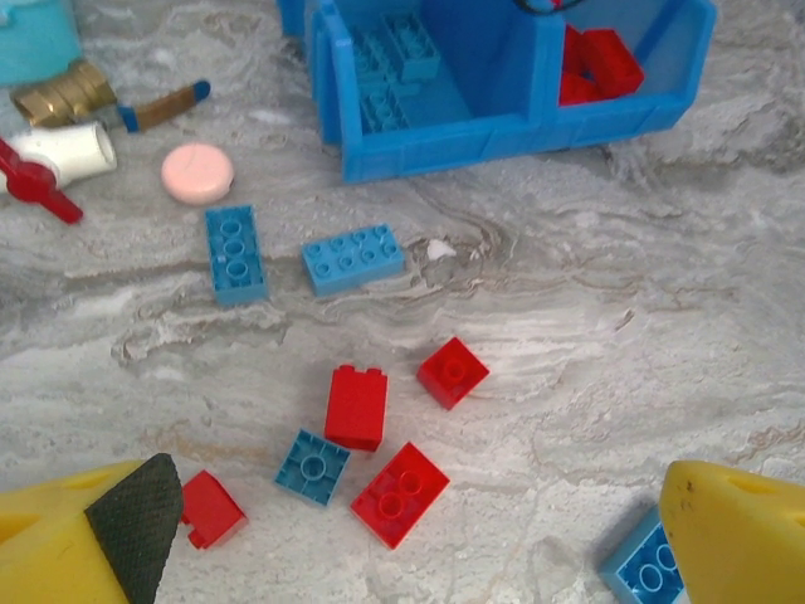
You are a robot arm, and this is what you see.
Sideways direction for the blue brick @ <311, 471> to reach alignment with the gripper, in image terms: right.
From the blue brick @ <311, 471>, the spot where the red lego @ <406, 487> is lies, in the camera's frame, 0.052 m to the right, 0.009 m down and 0.000 m back.
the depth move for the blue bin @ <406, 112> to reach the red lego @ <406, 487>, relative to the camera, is closer
